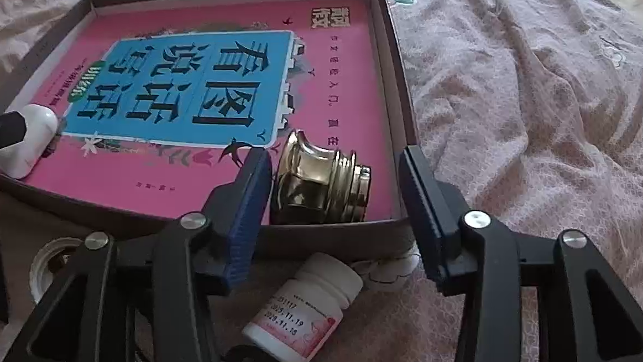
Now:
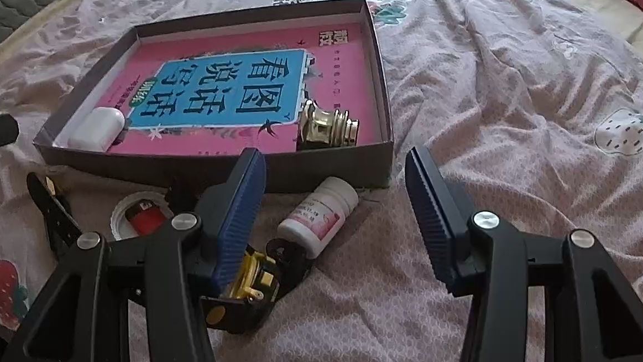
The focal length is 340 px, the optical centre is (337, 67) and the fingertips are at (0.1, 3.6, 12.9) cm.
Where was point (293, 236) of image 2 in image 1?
[265, 350]
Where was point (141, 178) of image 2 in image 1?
[71, 214]
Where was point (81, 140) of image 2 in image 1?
[5, 152]
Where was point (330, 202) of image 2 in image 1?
[320, 300]
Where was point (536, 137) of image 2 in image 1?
[600, 185]
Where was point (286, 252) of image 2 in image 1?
out of view
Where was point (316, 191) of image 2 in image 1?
[298, 277]
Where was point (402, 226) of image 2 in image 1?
[425, 327]
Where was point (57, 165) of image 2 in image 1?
out of view
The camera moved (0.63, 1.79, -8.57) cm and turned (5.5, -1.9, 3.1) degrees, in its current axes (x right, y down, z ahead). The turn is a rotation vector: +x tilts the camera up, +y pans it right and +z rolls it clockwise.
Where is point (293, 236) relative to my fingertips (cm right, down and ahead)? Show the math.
In image 1: (265, 350)
Lens distortion: too large to triangulate
Depth ≈ 15.9 cm
Right of the camera ≈ -2.3 cm
Down from the camera ≈ 8.7 cm
From the fingertips = (right, down, depth) - fingertips = (-2.3, 8.7, 15.9) - (0.1, 3.6, 12.9) = (-2.4, 5.1, 3.0) cm
Would closing now pinch that exact spot? no
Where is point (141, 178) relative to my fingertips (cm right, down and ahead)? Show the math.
In image 1: (71, 214)
Lens distortion: too large to triangulate
Depth ≈ 20.4 cm
Right of the camera ≈ -14.0 cm
Down from the camera ≈ 7.9 cm
From the fingertips = (right, down, depth) - fingertips = (-14.0, 7.9, 20.4) - (0.1, 3.6, 12.9) = (-14.1, 4.3, 7.5) cm
Would closing now pinch that exact spot? no
